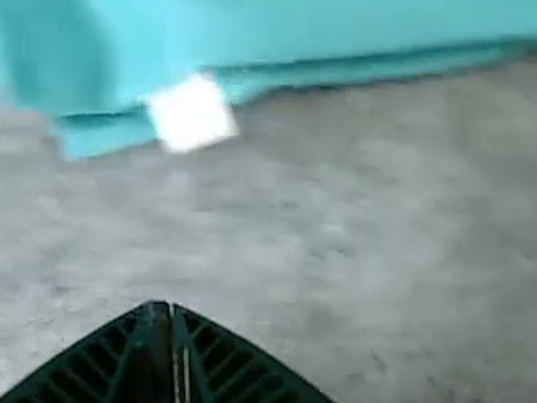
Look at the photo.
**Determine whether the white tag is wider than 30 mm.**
nope

